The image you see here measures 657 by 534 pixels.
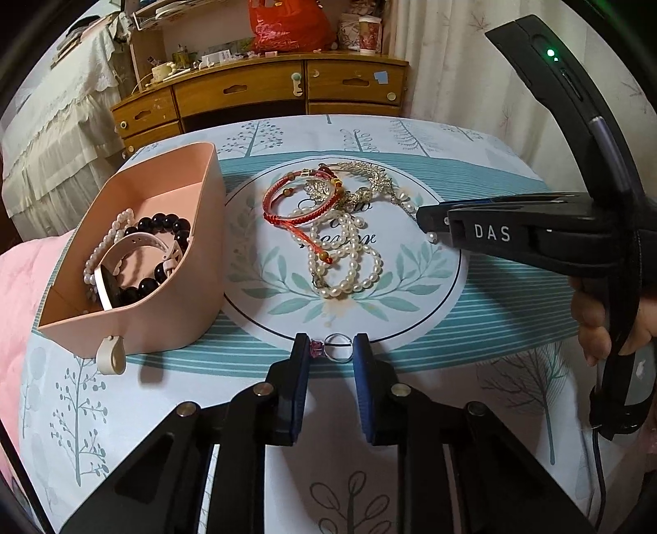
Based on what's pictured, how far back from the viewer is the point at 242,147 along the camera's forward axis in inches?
10.35

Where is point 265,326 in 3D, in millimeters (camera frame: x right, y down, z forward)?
(-34, 27, 136)

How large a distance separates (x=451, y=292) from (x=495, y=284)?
0.041 metres

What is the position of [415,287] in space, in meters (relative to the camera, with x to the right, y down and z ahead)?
(0.055, 0.006, 0.152)

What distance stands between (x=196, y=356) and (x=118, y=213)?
0.183 metres

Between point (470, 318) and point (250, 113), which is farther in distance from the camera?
point (250, 113)

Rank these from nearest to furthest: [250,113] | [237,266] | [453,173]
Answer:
[237,266] → [453,173] → [250,113]

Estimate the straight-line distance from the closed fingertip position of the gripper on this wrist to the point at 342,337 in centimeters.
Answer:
0.9

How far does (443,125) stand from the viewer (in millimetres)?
331

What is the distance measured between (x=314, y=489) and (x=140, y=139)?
4.026ft

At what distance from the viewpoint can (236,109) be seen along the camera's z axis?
72.1 cm

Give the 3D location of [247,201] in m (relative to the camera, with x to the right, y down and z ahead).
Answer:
(-0.068, -0.066, 0.201)

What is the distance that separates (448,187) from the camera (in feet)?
0.718

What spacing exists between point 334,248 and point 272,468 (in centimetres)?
13.7

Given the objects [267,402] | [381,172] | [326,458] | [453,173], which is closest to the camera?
[267,402]

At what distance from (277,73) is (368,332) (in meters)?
0.882

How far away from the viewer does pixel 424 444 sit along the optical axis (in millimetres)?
49

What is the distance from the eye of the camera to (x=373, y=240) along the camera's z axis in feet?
0.571

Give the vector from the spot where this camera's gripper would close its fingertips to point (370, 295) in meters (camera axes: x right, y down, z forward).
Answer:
(0.026, -0.025, 0.018)

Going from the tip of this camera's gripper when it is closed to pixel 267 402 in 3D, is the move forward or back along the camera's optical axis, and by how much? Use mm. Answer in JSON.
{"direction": "back", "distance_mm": 61}

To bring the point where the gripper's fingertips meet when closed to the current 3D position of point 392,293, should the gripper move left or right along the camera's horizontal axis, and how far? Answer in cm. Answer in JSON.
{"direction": "right", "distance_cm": 4.0}

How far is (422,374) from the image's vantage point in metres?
0.120

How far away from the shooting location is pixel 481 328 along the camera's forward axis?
13.4 centimetres

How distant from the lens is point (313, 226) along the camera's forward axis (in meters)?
0.176

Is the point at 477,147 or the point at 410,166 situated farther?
the point at 477,147

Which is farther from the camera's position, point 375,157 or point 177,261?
point 375,157

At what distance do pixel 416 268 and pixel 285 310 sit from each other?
0.088 m
